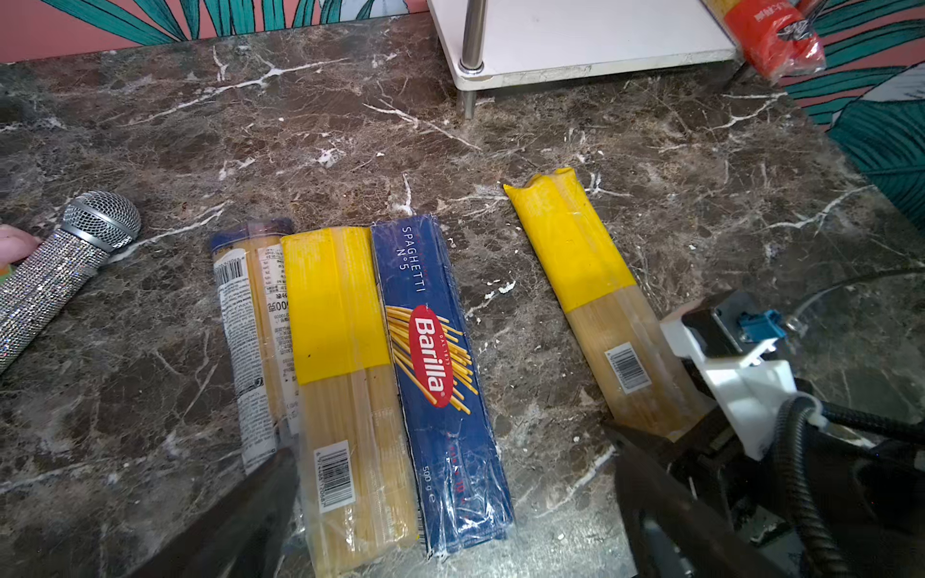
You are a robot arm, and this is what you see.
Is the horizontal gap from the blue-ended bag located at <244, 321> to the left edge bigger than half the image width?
no
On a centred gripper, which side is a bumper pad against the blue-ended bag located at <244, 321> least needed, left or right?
right
